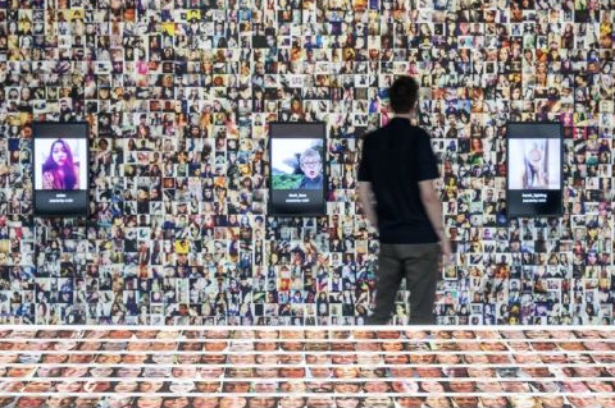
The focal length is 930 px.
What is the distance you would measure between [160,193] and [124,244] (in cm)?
53

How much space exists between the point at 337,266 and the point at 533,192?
1742 mm

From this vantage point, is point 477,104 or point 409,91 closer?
point 409,91

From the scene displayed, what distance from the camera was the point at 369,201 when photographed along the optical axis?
15.8ft

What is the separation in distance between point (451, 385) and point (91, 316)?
22.1 feet

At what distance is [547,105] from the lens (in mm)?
7752

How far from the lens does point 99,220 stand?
306 inches

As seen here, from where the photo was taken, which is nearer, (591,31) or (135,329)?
(135,329)

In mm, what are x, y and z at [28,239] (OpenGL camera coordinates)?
(-2336, -300, -7786)

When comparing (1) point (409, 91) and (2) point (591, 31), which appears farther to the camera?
(2) point (591, 31)

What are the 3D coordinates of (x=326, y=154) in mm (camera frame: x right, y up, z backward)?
(154, 416, -7739)

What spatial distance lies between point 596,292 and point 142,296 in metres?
3.81

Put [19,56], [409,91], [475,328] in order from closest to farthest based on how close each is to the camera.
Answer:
[475,328] → [409,91] → [19,56]

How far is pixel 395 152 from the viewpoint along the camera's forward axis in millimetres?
4717

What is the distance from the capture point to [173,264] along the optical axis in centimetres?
780

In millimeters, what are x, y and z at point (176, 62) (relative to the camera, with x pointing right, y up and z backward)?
(-1088, 1179, -7689)

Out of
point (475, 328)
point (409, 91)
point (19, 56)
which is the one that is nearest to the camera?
point (475, 328)

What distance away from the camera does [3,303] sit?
7.83m

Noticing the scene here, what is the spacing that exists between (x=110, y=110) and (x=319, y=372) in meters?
6.43

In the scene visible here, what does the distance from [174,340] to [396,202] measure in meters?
3.12

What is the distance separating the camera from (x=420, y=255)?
474 centimetres

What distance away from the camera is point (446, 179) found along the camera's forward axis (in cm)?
778

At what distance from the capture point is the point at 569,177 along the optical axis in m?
7.79
